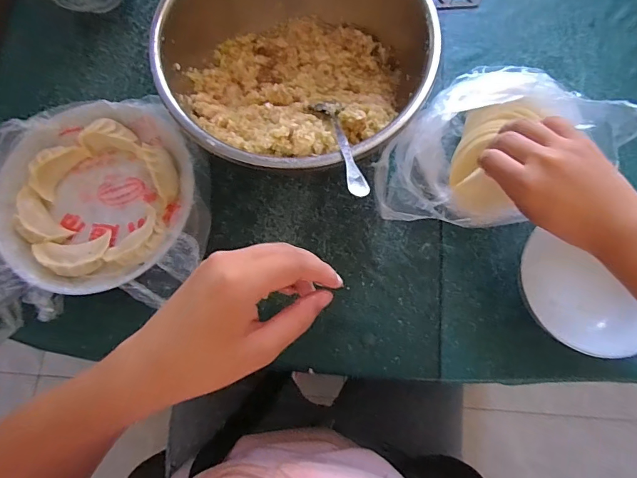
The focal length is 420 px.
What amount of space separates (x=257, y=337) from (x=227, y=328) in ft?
0.067

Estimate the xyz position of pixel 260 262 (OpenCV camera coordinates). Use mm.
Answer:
(-33, 13, 243)

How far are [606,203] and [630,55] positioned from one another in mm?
301

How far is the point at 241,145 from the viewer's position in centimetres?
36.8

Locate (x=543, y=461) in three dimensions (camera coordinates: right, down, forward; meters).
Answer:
(0.563, 0.550, 1.063)

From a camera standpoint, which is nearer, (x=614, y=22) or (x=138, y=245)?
(x=138, y=245)

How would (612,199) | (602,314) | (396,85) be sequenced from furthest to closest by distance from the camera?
(396,85)
(602,314)
(612,199)

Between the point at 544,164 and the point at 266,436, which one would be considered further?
the point at 266,436

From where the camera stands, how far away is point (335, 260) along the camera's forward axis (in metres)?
0.424

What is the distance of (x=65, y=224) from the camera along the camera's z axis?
433 millimetres

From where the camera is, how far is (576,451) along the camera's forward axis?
3.433 ft

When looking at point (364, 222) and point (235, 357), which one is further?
point (364, 222)

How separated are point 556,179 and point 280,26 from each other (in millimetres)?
343

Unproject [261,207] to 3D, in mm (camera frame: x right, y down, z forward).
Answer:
(-60, -34, 440)

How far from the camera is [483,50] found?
479 mm

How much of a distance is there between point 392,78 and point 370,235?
172mm

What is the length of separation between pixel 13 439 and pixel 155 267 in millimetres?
156

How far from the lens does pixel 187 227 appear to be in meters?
0.400

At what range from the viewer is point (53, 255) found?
0.406m

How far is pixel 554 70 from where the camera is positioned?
470 mm

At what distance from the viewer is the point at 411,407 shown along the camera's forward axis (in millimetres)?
619

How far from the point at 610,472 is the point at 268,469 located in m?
1.117

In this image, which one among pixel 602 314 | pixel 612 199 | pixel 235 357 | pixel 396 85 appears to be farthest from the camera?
pixel 396 85
